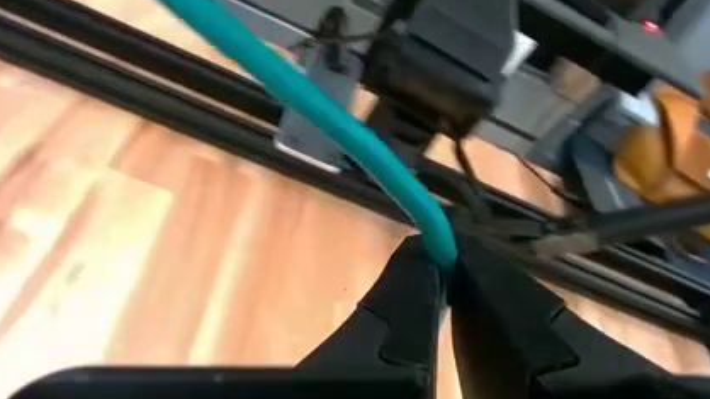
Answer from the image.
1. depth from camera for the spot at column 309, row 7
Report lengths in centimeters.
257.7 cm
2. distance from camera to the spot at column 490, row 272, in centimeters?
8.4 cm
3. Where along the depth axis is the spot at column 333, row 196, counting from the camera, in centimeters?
42.7 cm
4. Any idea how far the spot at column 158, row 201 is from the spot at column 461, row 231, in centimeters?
23.0 cm
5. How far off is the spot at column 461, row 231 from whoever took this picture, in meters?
0.444 m
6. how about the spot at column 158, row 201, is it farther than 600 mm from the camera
No
